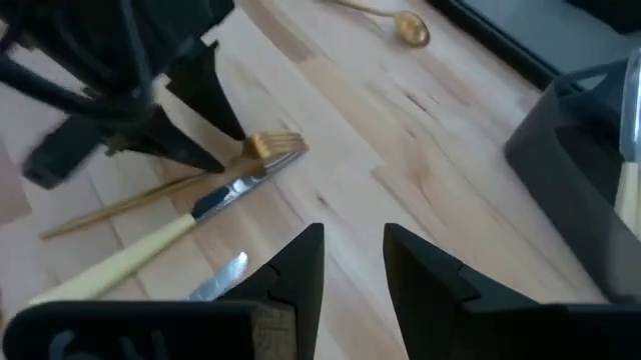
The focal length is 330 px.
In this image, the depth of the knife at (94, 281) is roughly 22.5 cm.
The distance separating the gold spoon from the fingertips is 35.7 cm.
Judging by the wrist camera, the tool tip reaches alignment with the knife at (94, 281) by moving down.
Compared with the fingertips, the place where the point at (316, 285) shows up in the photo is lower.
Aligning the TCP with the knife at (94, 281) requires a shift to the left.
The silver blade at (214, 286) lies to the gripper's left.
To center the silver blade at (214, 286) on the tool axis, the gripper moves 9.1 cm to the left and 9.7 cm down.
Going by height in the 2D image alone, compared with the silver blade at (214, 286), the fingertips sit higher.
